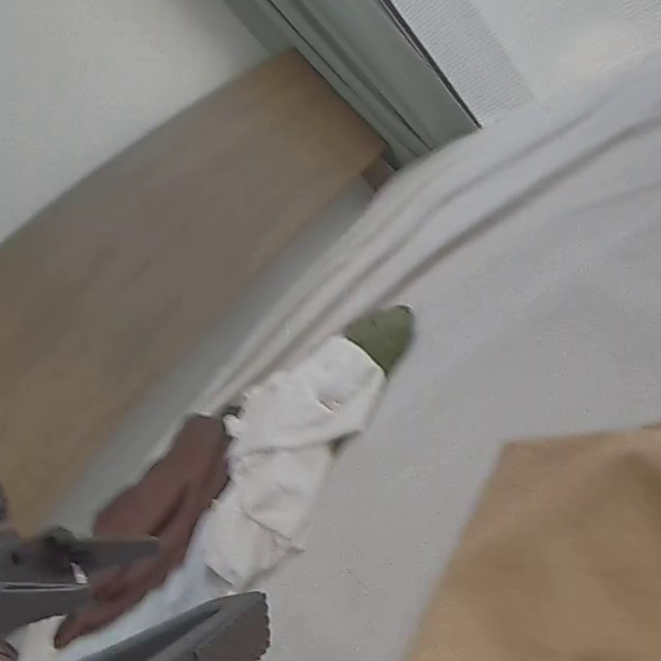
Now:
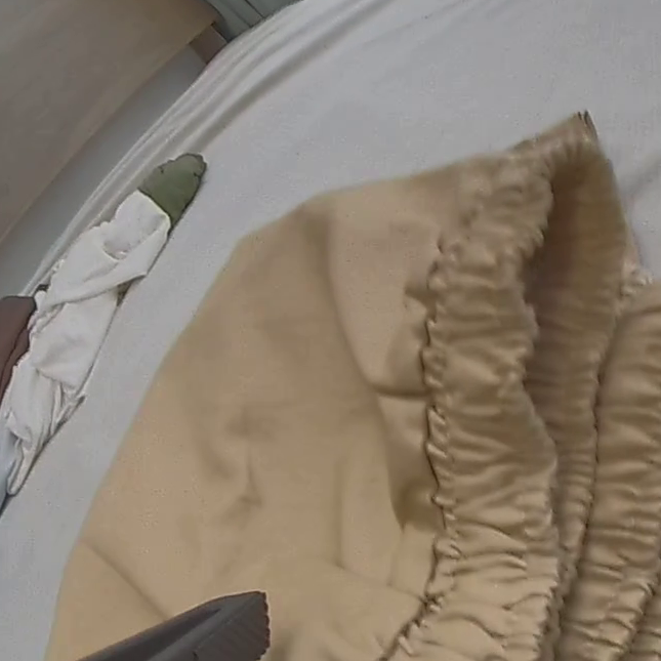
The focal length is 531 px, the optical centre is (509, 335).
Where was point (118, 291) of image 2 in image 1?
[333, 444]
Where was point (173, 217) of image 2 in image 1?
[386, 371]
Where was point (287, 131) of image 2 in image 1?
[509, 299]
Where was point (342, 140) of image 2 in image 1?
[588, 328]
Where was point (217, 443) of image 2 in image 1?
out of view
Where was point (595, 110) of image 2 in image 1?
out of view
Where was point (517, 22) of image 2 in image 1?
out of view
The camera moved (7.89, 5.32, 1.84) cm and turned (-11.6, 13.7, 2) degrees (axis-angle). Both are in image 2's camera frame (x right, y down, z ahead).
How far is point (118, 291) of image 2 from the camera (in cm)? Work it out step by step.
Same point in image 1: (333, 444)
Lens distortion: too large to triangulate
Depth by eye ≈ 40.0 cm
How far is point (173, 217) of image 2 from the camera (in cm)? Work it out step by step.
Same point in image 1: (386, 371)
Lens distortion: too large to triangulate
Depth by eye ≈ 45.0 cm
